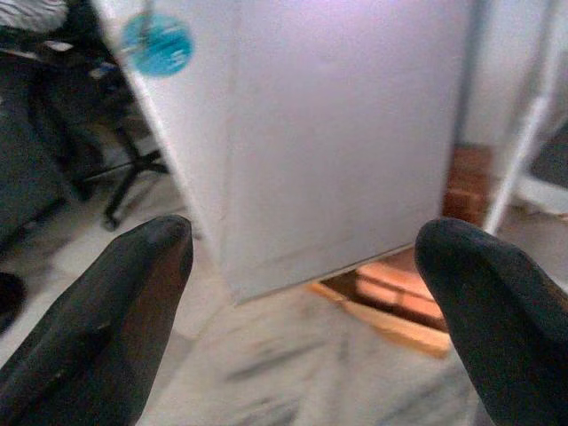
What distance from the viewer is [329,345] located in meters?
0.84

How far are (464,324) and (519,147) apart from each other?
0.65 metres

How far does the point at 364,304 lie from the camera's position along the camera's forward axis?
2.763 ft

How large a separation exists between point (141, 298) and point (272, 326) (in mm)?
869

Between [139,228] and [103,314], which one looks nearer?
[103,314]

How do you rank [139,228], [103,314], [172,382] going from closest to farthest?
[103,314] → [139,228] → [172,382]

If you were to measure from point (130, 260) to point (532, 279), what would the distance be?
2.99 inches

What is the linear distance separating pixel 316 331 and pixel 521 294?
849 mm

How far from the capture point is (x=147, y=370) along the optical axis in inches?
2.97

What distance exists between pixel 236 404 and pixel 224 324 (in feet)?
0.64

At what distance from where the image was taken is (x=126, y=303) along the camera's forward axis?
6.4 cm

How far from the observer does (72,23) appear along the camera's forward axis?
1093 mm

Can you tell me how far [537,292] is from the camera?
2.51 inches

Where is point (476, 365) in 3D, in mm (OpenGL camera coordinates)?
(41, -33, -79)

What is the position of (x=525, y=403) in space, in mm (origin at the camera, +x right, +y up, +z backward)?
(42, -33, -64)

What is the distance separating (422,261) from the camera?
3.98 inches

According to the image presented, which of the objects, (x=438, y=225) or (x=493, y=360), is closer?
(x=493, y=360)

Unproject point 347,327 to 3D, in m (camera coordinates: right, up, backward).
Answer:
(0.144, -0.267, -0.864)

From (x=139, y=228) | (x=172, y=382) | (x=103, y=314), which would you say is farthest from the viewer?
(x=172, y=382)

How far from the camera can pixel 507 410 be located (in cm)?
6.9

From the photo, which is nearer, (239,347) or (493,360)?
(493,360)

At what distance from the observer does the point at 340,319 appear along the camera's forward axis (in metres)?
0.88

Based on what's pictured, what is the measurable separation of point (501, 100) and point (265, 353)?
81.9 centimetres
